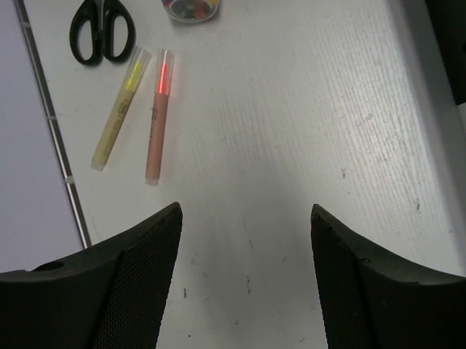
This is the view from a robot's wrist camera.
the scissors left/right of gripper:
Left
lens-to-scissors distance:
28.7 centimeters
